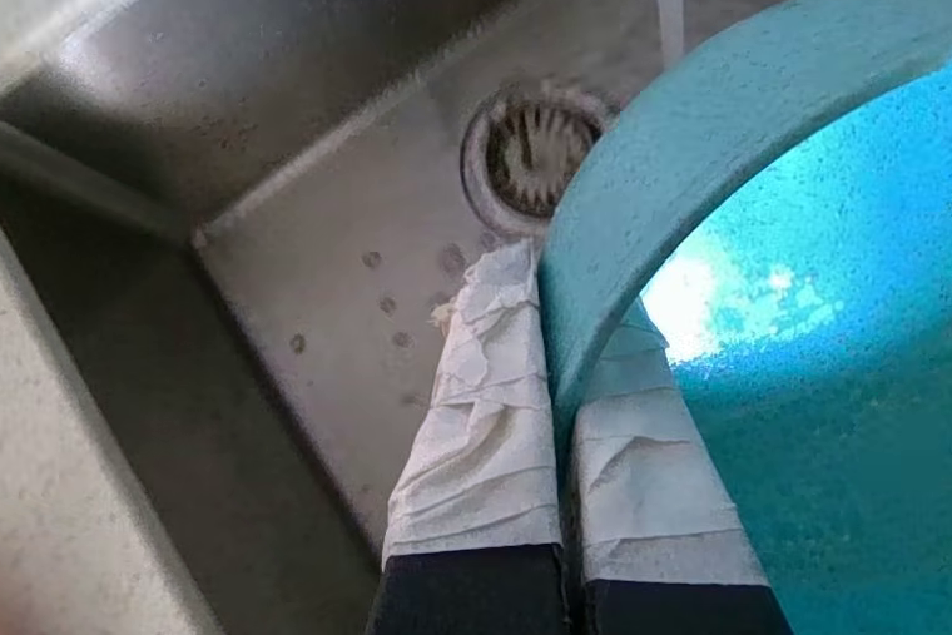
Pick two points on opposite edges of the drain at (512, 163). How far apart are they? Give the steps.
True size ~ 10.4 cm
Edge pixels: (477, 218), (562, 87)
Apparent size = sqrt((562 - 477)**2 + (218 - 87)**2) = 156 px
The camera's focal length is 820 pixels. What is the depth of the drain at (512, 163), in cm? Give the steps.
Depth = focal length * true size / apparent size = 820 * 10.4 / 156 = 54.7 cm
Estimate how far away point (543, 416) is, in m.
0.089
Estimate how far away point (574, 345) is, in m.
0.095
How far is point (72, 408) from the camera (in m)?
0.335
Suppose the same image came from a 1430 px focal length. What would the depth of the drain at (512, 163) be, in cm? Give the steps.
Depth = focal length * true size / apparent size = 1430 * 10.4 / 156 = 95.3 cm
